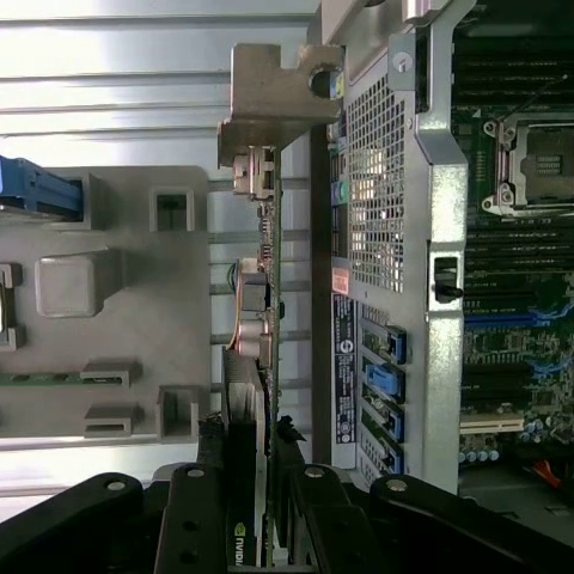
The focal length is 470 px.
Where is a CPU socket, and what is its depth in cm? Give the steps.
Pixel: (551, 154)
Edge pixels: (545, 113), (545, 215)
Size in the image = 215 − 113 = 102 px
Real size ≈ 7.5 cm
Distance = focal length × real size ÷ size in the image = 470 × 7.5 ÷ 102 = 34.6 cm
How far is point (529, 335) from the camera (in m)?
0.36
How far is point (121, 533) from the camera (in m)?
0.10
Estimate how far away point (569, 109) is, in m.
0.34
